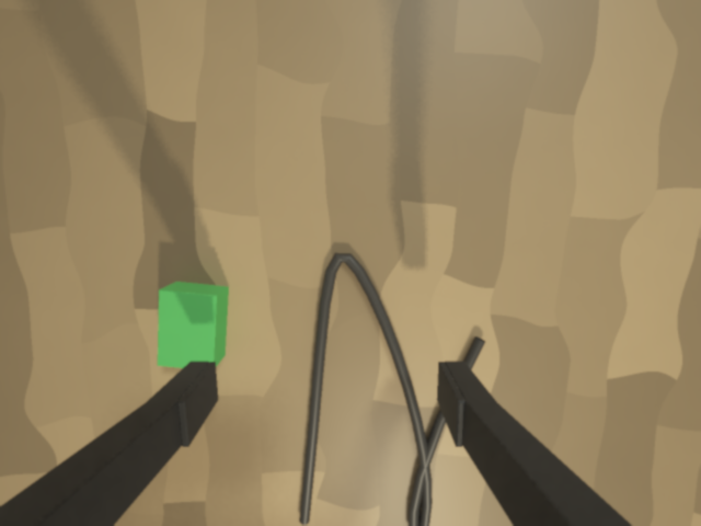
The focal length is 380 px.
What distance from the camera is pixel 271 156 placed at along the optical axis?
0.175 meters

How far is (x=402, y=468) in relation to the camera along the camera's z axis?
201 millimetres

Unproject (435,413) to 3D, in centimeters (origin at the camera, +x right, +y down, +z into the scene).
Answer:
(4.4, 7.8, 19.6)

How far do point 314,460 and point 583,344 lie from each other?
0.149 meters

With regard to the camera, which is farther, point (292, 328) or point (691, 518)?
point (691, 518)

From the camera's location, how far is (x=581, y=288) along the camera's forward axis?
186 millimetres

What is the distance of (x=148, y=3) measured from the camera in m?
0.164

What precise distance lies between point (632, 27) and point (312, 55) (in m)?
0.142

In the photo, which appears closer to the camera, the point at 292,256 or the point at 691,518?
the point at 292,256

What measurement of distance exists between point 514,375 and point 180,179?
0.190 meters

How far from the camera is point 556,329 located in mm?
190

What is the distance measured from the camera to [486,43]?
0.550 feet

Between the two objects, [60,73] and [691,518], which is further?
[691,518]

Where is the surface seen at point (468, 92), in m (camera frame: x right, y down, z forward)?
(0.053, -0.077, 0.171)

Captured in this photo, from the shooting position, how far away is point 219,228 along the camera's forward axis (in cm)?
18.0

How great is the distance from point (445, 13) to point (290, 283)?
14.0 centimetres

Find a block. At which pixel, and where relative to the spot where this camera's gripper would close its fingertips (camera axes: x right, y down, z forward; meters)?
(192,323), offset (-0.061, -0.019, 0.020)

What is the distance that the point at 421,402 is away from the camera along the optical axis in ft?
0.641
